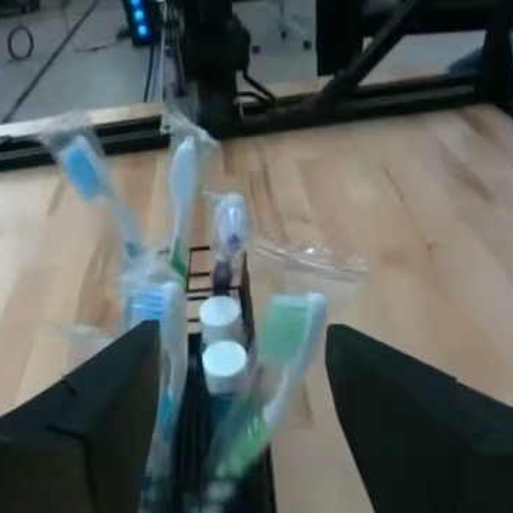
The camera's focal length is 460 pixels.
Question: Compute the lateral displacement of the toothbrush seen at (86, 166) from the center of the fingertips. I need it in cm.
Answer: 7.1 cm left

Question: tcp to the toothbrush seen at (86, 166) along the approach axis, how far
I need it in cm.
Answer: 14.4 cm

